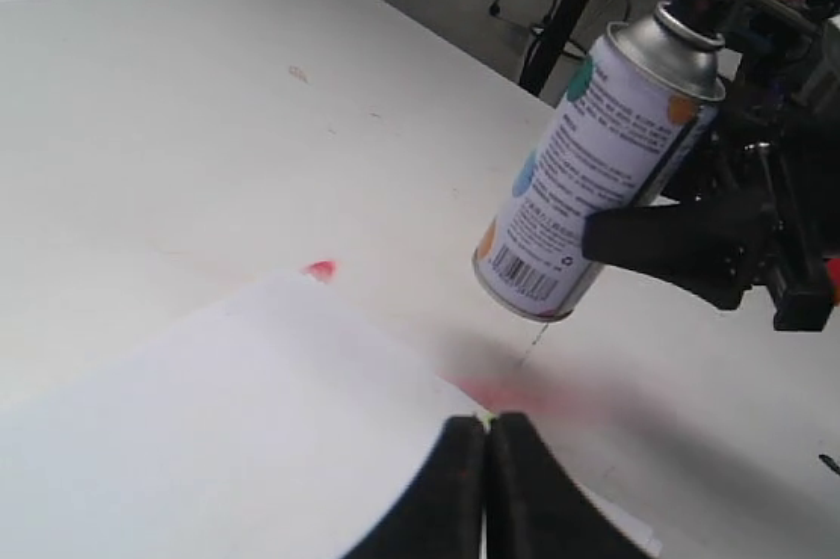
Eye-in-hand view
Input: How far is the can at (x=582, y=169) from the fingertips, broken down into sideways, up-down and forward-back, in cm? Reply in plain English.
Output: Approximately 3.9 cm right, 1.6 cm up and 19.9 cm forward.
